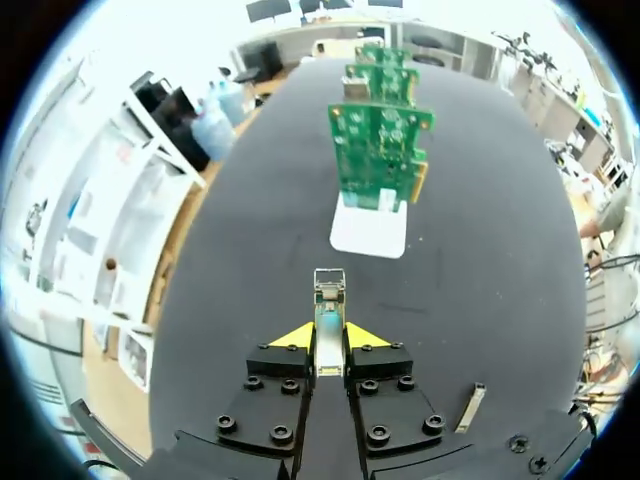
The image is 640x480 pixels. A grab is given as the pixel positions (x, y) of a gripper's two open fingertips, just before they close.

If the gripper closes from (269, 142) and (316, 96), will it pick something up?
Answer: No

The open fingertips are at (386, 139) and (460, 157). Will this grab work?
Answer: No

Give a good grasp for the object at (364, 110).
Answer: [[316, 131], [437, 126]]

